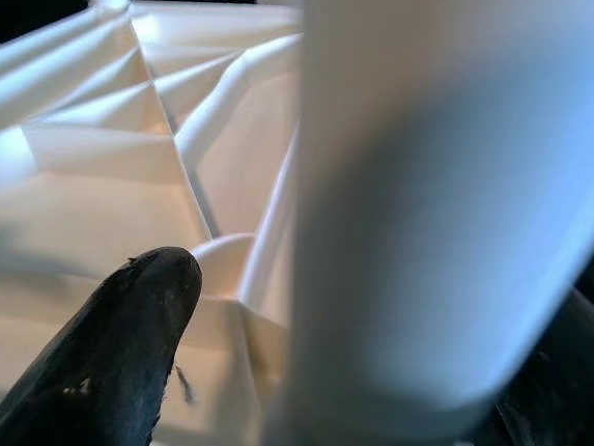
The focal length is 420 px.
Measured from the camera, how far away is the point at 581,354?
5.8cm

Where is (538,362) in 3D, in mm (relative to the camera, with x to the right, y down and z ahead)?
(36, 21, 62)

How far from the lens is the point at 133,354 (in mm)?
65

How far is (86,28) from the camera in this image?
15.34 inches

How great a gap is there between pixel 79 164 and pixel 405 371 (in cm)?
19.8

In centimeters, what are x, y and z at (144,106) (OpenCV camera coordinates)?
(-9.3, -7.1, 25.4)

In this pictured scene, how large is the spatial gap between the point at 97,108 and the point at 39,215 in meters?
0.09

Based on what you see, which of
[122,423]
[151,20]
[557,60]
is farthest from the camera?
[151,20]

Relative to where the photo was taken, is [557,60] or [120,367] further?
[120,367]

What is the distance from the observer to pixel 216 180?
0.19 metres

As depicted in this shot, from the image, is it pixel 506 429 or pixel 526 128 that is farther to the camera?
pixel 506 429

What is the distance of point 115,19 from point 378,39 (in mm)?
441

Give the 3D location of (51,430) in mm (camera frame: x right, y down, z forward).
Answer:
(-32, 27, 54)

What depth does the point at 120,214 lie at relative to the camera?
0.590 ft

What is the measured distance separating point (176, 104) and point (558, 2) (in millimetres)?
249

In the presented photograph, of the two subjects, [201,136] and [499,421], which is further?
[201,136]

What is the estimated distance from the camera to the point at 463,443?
69 mm

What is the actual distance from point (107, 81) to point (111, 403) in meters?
0.28

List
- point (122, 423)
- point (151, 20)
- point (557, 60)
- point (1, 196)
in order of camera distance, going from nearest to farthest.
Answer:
1. point (557, 60)
2. point (122, 423)
3. point (1, 196)
4. point (151, 20)

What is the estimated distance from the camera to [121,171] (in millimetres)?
203

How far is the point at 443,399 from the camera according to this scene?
0.208 feet

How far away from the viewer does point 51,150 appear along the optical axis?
0.21 meters
